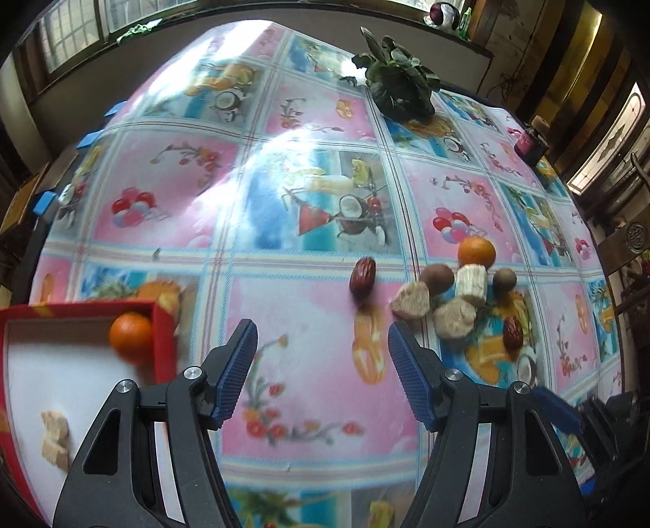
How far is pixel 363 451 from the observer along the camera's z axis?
12.5cm

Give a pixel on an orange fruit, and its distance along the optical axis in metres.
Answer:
(131, 336), 0.110 metres

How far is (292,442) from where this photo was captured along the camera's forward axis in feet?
0.409

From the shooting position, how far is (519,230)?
0.226m

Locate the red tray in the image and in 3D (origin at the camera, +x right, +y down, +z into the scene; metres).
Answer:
(163, 337), at (-0.097, 0.044, 0.126)

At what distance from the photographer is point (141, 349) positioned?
0.373 feet

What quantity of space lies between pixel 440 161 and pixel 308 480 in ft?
1.099

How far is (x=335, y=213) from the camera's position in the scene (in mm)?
202

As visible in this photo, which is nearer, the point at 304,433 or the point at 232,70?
the point at 304,433

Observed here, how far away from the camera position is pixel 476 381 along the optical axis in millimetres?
150

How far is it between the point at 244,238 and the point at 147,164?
0.444 feet

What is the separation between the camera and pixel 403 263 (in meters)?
0.188

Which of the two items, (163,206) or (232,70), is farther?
(232,70)

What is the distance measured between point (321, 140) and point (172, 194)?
0.531ft

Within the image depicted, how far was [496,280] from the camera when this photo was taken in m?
0.180

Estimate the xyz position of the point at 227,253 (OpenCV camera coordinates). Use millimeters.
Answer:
(-71, -9, 178)

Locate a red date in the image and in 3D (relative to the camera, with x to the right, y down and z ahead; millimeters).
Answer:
[362, 275], at (27, 7, 164)

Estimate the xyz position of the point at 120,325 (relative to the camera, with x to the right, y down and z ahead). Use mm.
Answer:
(-119, 36, 110)

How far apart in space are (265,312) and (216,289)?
0.039 meters
